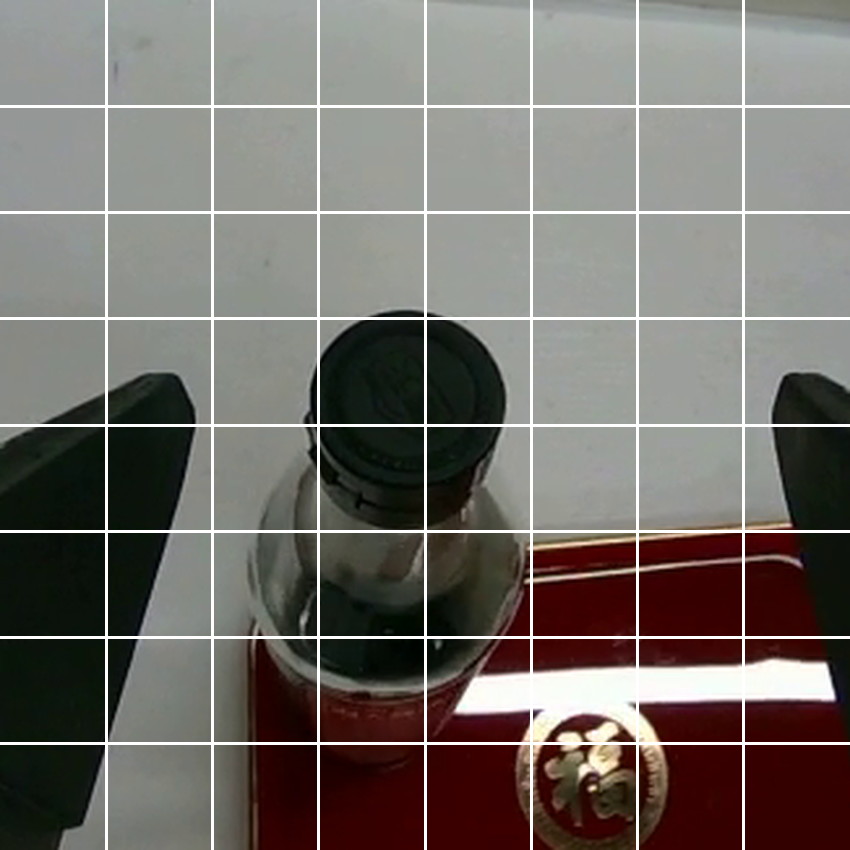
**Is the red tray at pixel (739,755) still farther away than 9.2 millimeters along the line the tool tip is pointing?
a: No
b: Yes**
b

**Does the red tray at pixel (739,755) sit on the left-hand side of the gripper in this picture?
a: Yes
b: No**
b

